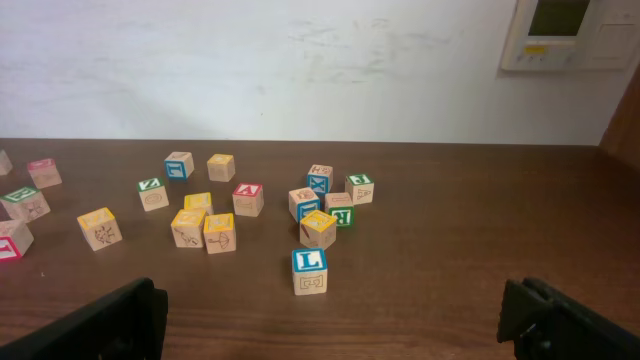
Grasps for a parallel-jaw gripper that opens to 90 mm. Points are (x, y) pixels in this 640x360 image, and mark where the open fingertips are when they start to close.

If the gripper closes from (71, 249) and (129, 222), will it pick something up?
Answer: Yes

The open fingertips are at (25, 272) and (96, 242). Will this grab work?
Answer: No

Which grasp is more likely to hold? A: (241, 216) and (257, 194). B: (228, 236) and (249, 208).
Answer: A

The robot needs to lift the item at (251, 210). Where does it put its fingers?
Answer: [[230, 203], [268, 207]]

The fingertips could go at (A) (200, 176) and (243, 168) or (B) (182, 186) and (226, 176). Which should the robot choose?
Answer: A

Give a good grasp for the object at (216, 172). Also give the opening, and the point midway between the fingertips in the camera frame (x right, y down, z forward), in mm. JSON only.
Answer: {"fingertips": [[206, 170], [239, 174]], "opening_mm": 57, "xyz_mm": [-146, -10, 500]}

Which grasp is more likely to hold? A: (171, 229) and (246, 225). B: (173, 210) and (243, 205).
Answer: A

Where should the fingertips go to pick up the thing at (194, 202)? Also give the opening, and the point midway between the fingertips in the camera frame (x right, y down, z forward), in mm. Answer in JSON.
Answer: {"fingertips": [[203, 253], [218, 206]], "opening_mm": 90, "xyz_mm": [-124, 57, 382]}

